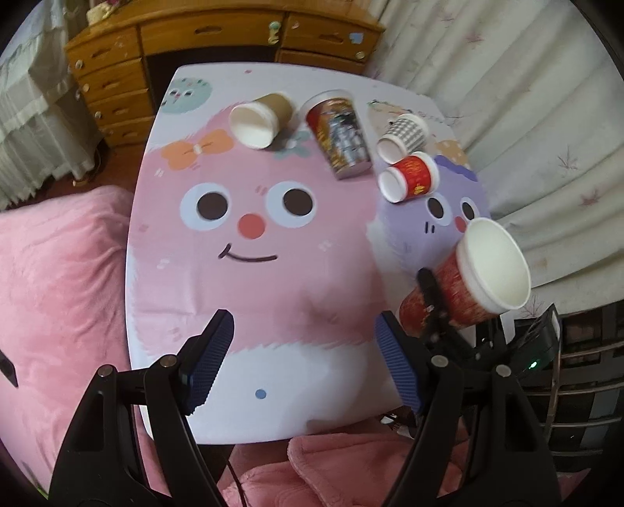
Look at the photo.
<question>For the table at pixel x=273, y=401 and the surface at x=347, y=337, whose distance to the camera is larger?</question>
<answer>surface at x=347, y=337</answer>
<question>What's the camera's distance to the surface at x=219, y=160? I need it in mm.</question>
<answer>326</answer>
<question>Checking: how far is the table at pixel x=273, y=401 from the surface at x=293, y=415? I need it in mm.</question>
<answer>31</answer>
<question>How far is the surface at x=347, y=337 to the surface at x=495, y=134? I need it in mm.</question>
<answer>581</answer>
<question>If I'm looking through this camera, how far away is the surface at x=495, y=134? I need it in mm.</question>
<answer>404</answer>
